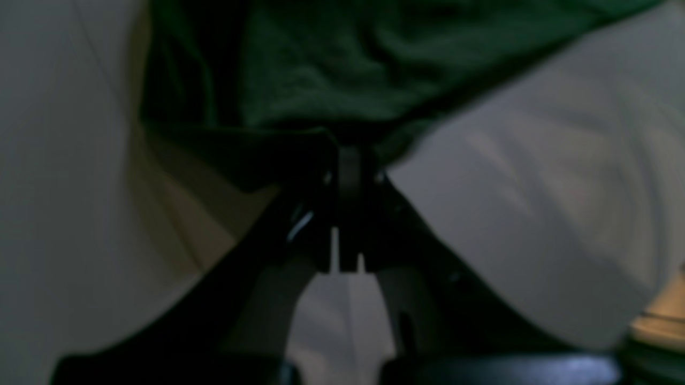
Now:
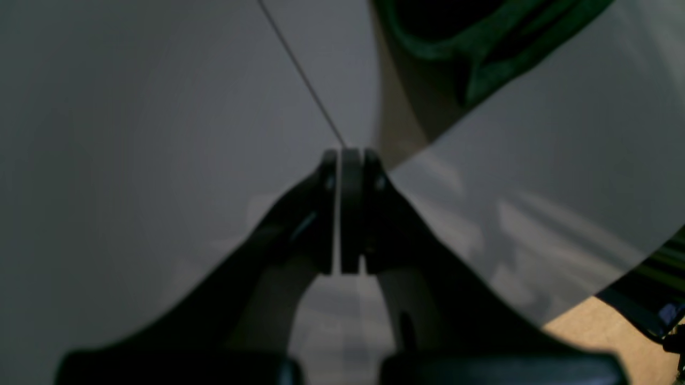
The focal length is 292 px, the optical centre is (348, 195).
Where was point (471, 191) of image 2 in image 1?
[368, 347]
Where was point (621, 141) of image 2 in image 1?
[525, 294]
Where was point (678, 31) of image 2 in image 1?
[567, 189]
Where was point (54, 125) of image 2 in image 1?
out of view
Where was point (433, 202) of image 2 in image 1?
[324, 360]
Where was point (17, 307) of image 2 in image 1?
out of view
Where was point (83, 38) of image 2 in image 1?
out of view
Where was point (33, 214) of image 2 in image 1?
out of view
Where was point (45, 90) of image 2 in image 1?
out of view
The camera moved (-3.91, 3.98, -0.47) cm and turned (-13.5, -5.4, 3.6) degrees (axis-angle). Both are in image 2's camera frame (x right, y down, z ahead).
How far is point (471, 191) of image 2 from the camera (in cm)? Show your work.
Match in image 1: (368, 347)
Lens distortion: small
Without the rotation = (368, 347) rotated by (13.5, 5.4, -3.6) degrees = (400, 267)
Disparity in y = 267 - 191 = 76 px
Pixels from centre = 267 - 195 = 72 px
Depth = (focal length · move down - pixels from centre · move ahead) / disparity = (292 · 3.98 - 72 · (-0.47)) / 76 = (1162.16 - (-33.84)) / 76 = 1196 / 76 = 15.7 cm
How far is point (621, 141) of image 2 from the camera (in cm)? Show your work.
Match in image 1: (525, 294)
Lens distortion: small
Without the rotation = (525, 294) rotated by (13.5, 5.4, -3.6) degrees = (559, 213)
Disparity in y = 213 - 141 = 72 px
Pixels from centre = 213 - 195 = 18 px
Depth = (focal length · move down - pixels from centre · move ahead) / disparity = (292 · 3.98 - 18 · (-0.47)) / 72 = (1162.16 - (-8.46)) / 72 = 1170.62 / 72 = 16.3 cm
